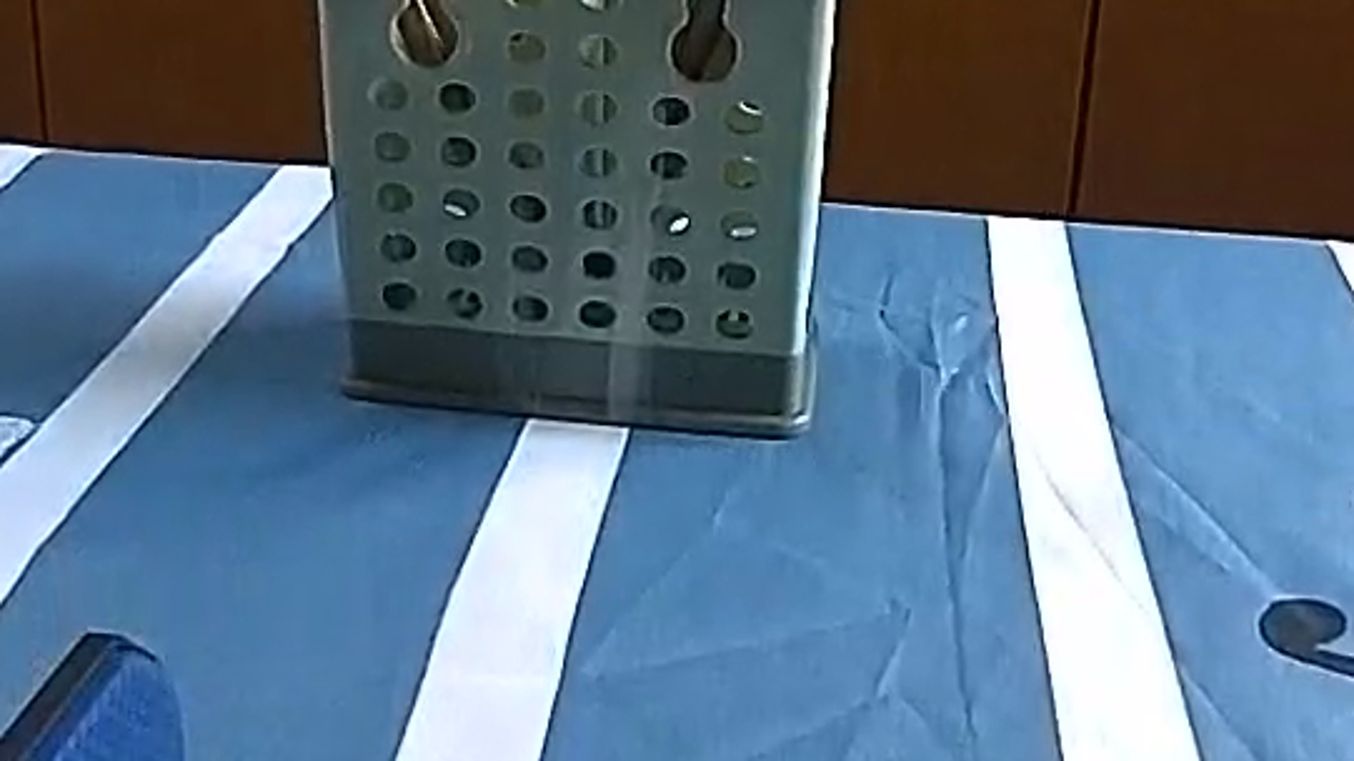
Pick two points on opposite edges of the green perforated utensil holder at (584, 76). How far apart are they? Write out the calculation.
Physical span ≈ 13.0 cm
Edge pixels: (325, 116), (822, 146)
Span in pixels = √((822 - 325)² + (146 - 116)²) = 498 px
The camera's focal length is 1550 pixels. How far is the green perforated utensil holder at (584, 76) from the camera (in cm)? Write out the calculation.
Depth = focal length · physical span / span in pixels = 1550 · 13.0 / 498 = 40.5 cm
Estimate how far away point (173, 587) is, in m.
0.327
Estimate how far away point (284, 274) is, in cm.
48.8
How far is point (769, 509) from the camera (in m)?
0.383
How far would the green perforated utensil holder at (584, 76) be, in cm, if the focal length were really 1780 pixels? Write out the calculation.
Depth = focal length · physical span / span in pixels = 1780 · 13.0 / 498 = 46.5 cm
